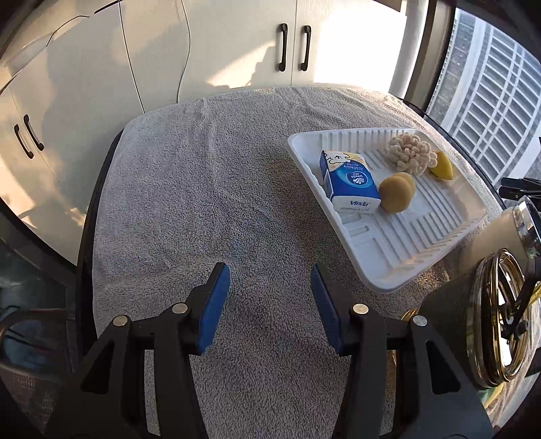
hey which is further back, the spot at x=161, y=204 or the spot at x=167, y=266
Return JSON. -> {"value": "spot at x=161, y=204"}
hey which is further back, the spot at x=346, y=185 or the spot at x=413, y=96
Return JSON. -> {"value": "spot at x=413, y=96"}
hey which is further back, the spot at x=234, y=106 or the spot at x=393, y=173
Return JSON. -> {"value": "spot at x=234, y=106"}
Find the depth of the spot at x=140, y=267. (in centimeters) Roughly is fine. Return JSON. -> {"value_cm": 17}
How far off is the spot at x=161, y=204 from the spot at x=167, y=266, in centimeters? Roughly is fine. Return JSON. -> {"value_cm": 8}
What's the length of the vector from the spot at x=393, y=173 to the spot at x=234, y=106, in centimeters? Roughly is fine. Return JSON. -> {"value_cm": 28}
